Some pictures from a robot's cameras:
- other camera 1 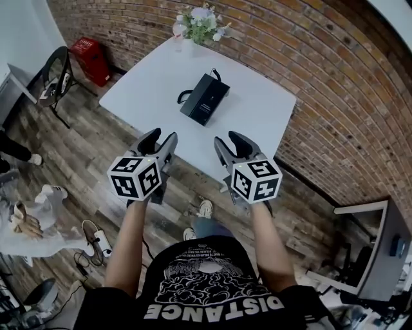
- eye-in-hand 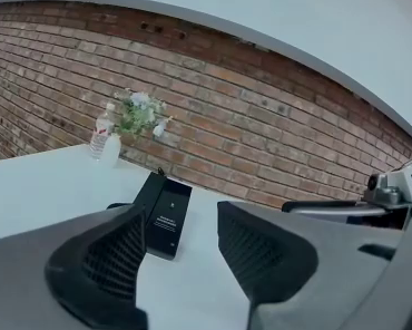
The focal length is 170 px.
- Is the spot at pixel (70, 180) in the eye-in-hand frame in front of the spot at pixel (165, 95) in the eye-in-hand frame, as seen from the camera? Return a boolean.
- True
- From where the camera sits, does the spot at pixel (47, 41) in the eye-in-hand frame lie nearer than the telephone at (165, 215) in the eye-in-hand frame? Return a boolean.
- False
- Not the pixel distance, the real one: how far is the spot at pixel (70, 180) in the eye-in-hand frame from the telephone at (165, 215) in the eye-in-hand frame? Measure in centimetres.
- 29.1 centimetres
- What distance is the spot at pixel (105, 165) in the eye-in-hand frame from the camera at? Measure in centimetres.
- 56.8 centimetres
